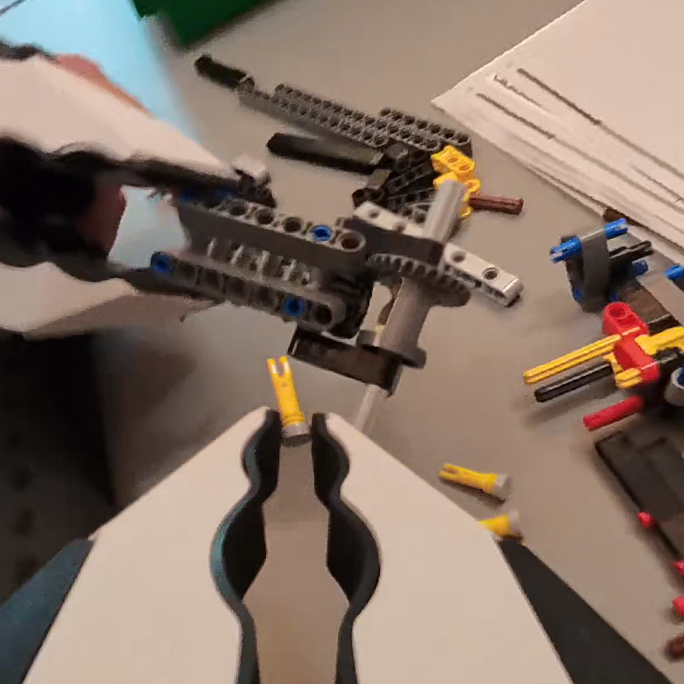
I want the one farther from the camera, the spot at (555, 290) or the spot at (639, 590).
spot at (555, 290)

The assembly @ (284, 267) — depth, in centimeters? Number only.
17.4

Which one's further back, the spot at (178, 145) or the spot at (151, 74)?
spot at (151, 74)

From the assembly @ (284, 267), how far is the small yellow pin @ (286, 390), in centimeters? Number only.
3.2

